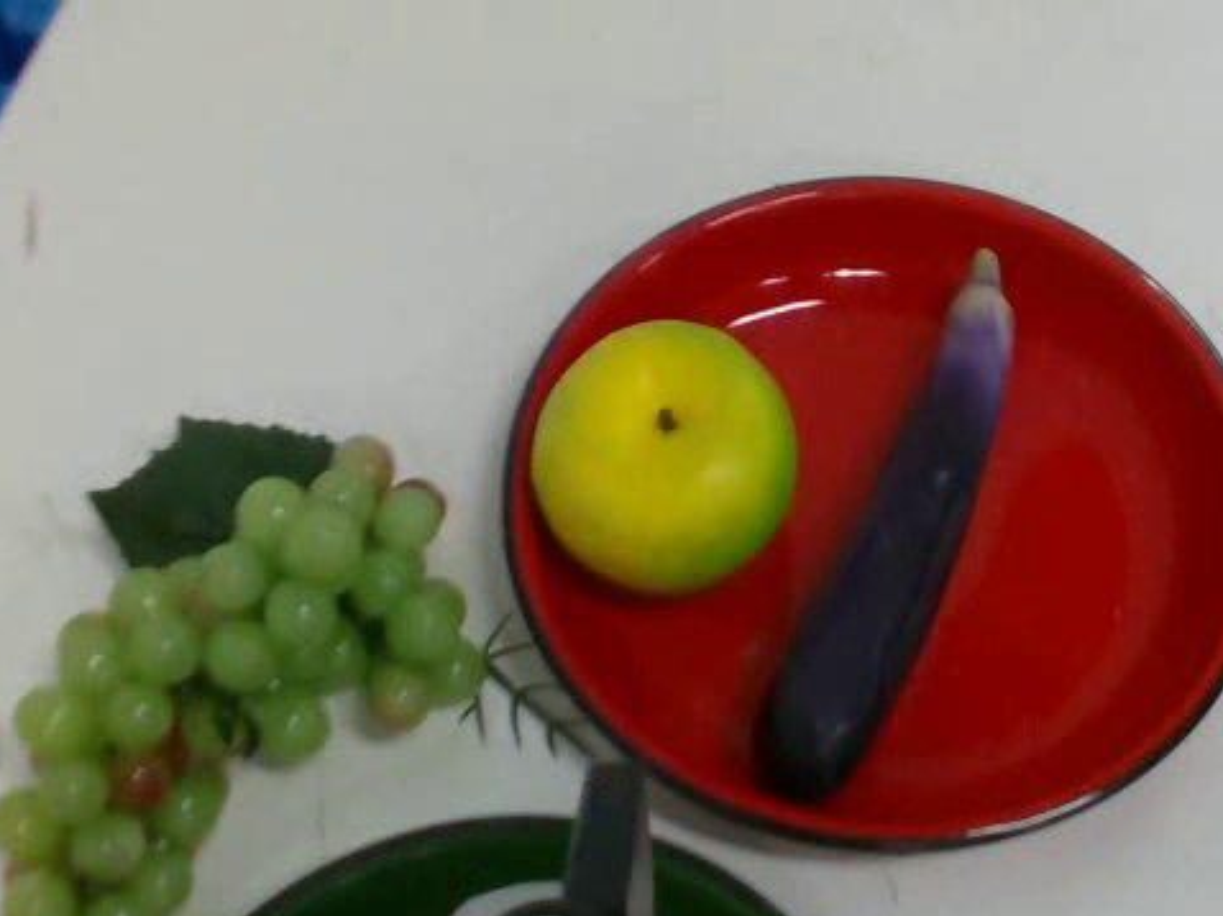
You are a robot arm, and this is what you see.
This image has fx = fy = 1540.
Width across the smooth apple, please.
=> 8.3 centimeters
If I'm looking through this camera, how far away is the smooth apple?
=> 45.8 centimeters
Estimate, in the real 3D scene, the distance from the green plate near (428, 896) to the smooth apple near (666, 454).
=> 14.7 centimeters
